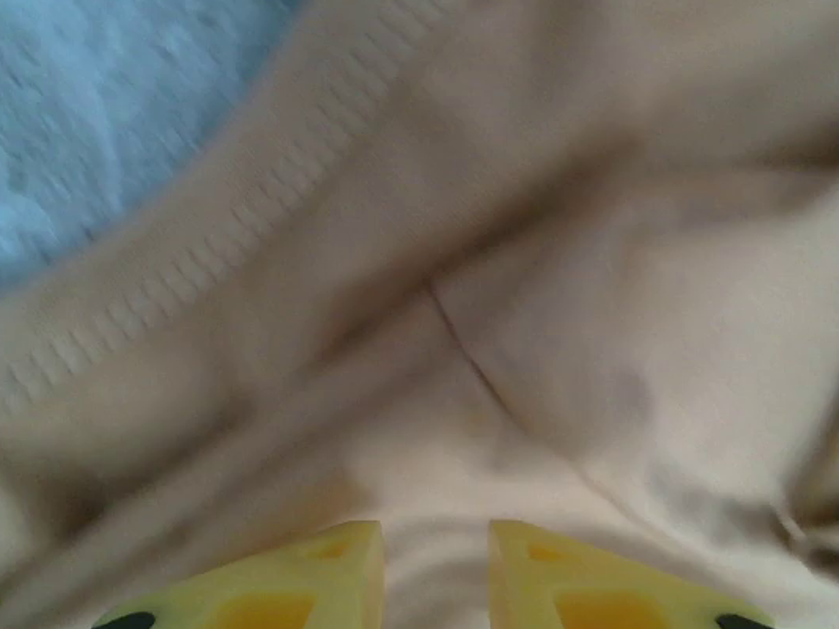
Under 3 inches from my fingertips to the tan cloth at (545, 244)? Answer in JSON.
=> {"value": true}
